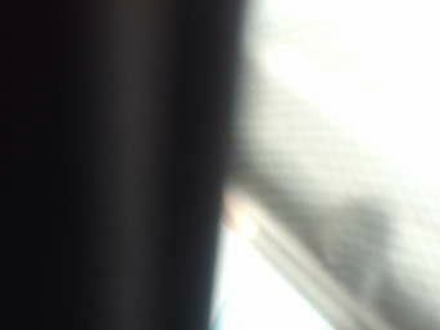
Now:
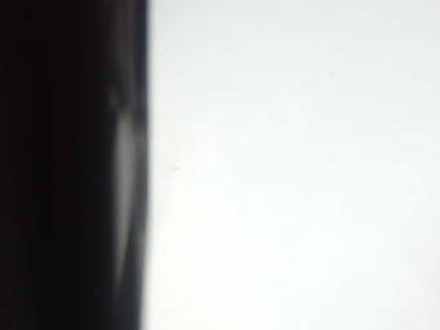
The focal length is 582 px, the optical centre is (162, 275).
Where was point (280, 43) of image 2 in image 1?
out of view
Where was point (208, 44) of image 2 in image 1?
out of view
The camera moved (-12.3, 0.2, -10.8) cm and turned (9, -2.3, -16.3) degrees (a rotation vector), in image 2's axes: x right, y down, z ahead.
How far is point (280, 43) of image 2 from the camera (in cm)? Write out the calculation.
Same point in image 1: out of view, so can't triangulate
Depth ≈ 43.2 cm
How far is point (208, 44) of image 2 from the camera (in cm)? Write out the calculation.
Same point in image 1: out of view, so can't triangulate
Depth ≈ 49.6 cm
